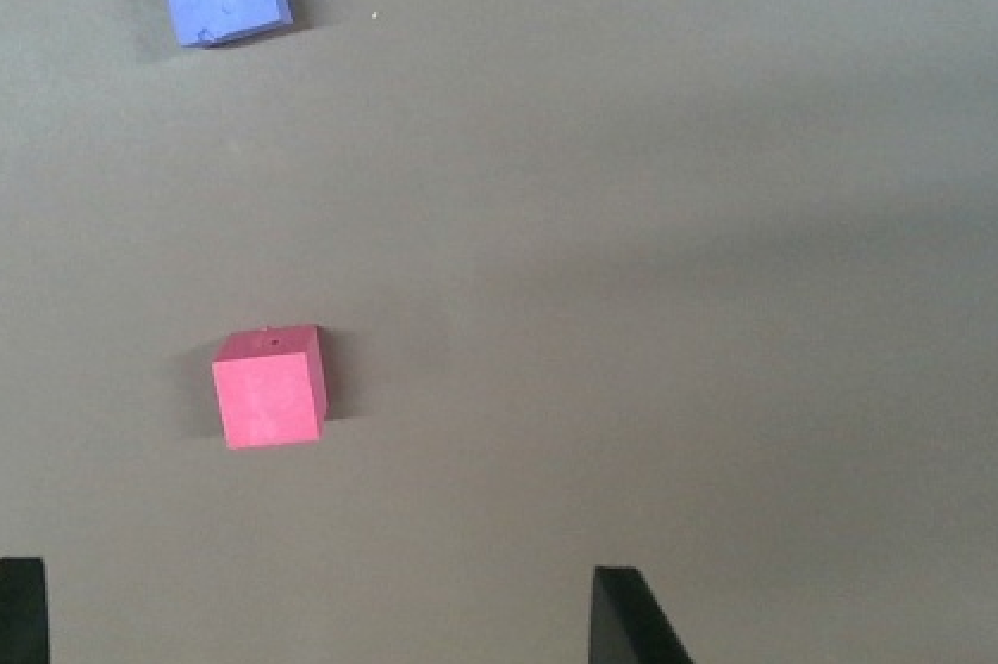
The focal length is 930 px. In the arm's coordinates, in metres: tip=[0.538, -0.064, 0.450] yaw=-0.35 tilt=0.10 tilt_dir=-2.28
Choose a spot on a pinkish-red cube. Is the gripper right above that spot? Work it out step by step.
Pinkish-red cube: pixel (267, 372)
Where the gripper would land: (387, 240)
Error right in the image ≈ -0.075 m
Error up in the image ≈ -0.074 m
Image right, in the arm's axes = (cos(yaw), sin(yaw)) = (cos(-0.35), sin(-0.35)) = (0.939, -0.343)
Image up, in the arm's axes = (-sin(yaw), cos(yaw)) = (0.343, 0.939)
Move = error right · image right + error up · image up = -0.075 · (0.939, -0.343) + (-0.074) · (0.343, 0.939) = (-0.096, -0.044) m
Target = tip + move = (0.538, -0.064) + (-0.096, -0.044) = (0.442, -0.108) m
Length of the move = √((-0.096)² + (-0.044)²) = 0.106 m
Lined up (within 0.02 m)? 0.106 ≥ 0.02, so no
